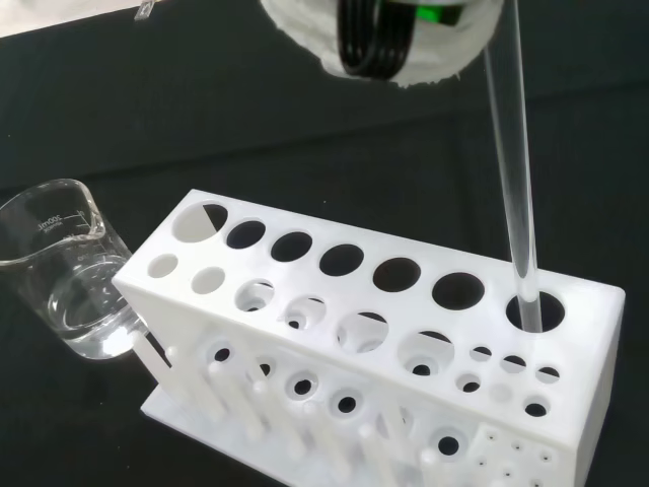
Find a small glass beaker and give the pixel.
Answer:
(62, 270)

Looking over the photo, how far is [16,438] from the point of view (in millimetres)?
376

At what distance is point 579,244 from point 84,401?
31.5 centimetres

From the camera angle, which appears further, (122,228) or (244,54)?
(244,54)

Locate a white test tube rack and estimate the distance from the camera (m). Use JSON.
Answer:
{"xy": [407, 354], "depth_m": 0.258}

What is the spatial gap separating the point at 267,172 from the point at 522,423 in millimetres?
324

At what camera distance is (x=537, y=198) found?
16.07 inches

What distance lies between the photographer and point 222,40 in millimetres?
671

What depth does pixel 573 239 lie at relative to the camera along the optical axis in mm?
378

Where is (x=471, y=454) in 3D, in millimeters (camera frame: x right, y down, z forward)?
(67, 98, 291)

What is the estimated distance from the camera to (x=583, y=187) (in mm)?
406

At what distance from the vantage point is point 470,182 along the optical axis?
43.4 cm

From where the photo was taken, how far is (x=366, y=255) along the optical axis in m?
0.287

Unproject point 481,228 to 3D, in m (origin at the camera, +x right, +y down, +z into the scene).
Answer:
(0.099, -0.010, 0.402)

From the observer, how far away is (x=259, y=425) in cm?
31.9

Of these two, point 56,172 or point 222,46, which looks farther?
point 222,46

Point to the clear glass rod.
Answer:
(512,161)

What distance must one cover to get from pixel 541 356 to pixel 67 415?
0.285 metres

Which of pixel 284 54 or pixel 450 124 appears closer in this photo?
pixel 450 124

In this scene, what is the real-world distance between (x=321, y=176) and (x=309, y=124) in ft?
0.236
